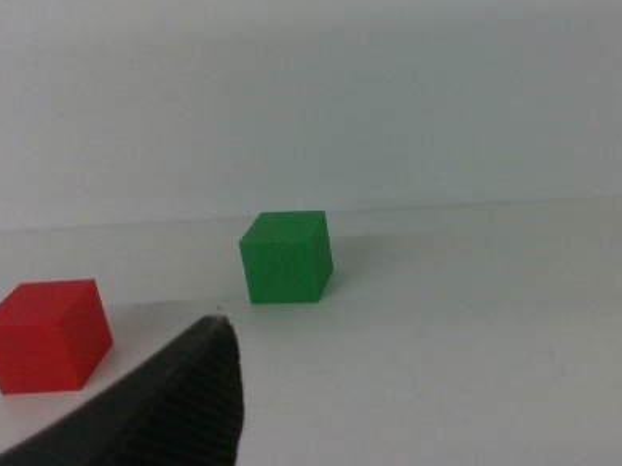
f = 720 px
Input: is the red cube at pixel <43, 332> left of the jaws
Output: Yep.
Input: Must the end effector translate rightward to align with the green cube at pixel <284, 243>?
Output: Nope.
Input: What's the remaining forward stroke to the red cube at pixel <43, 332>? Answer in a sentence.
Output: For the fingertips to be even with the red cube at pixel <43, 332>, the arm must advance 28.0 centimeters.
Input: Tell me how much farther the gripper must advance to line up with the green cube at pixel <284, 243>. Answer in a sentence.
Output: Projected onto the approach axis, the distance from the fingertips to the green cube at pixel <284, 243> comes to 36.3 centimeters.
